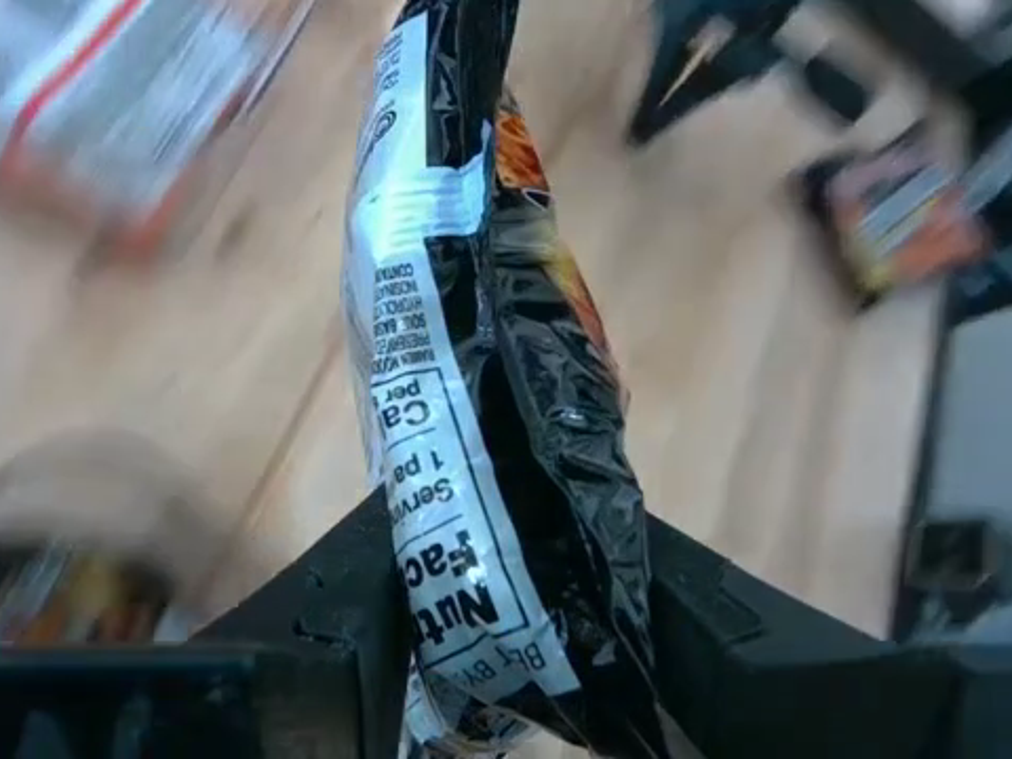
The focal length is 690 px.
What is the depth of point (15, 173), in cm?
28.1
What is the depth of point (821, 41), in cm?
54.5
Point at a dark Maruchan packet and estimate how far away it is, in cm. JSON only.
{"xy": [899, 228], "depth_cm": 46.9}
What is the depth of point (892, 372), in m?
0.475
